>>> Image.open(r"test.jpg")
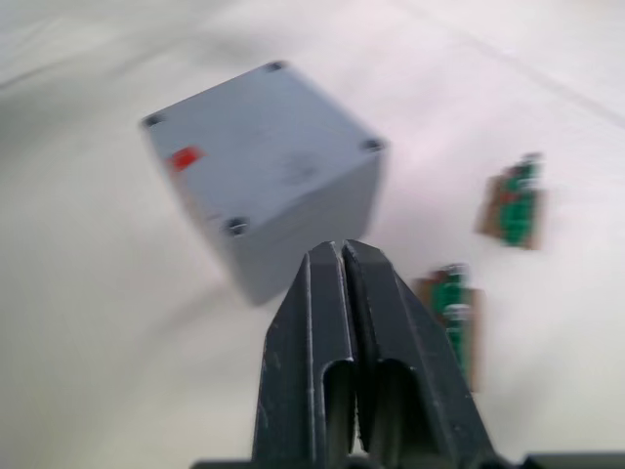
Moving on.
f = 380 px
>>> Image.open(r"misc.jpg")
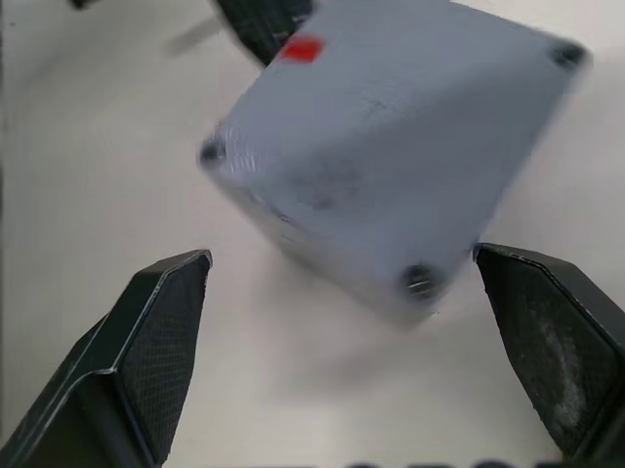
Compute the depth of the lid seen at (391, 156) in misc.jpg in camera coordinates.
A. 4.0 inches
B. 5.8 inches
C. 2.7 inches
A
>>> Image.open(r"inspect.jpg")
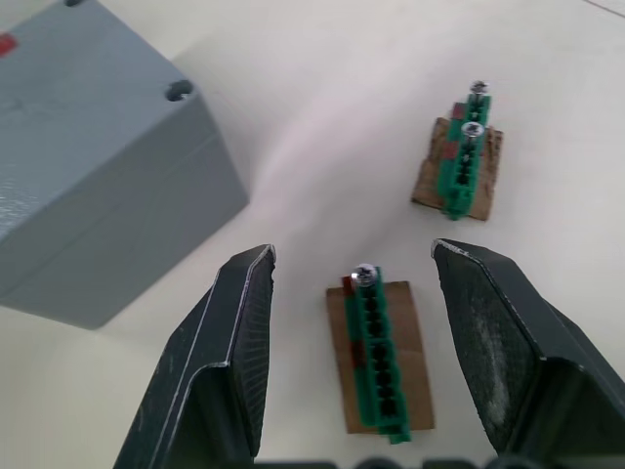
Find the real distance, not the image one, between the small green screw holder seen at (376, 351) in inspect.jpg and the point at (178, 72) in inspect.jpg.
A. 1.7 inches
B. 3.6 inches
B
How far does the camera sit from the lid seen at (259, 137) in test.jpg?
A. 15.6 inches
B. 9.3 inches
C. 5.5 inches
C
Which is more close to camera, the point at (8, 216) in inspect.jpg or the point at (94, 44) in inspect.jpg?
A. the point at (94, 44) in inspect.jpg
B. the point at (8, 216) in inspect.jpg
B
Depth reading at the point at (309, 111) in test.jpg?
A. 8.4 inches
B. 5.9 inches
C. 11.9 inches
B
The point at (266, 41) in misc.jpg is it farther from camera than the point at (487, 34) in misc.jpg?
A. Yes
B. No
A
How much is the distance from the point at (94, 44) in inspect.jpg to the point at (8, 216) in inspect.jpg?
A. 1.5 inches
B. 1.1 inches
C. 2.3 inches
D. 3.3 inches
C
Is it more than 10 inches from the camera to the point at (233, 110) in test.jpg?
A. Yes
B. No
B
